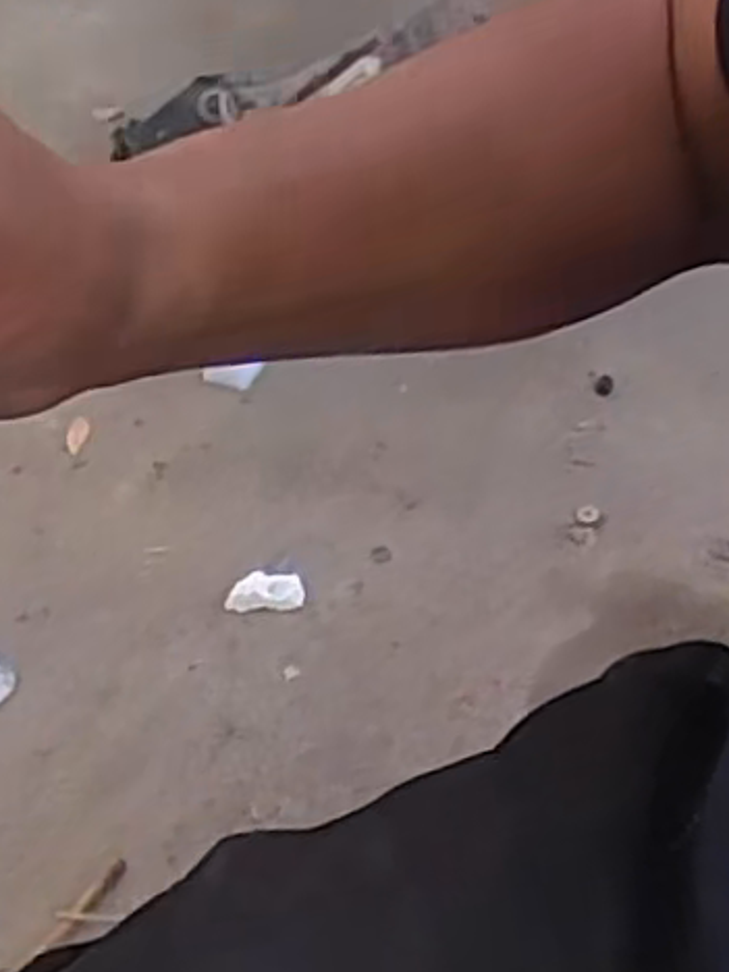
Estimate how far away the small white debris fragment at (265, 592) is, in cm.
111.6
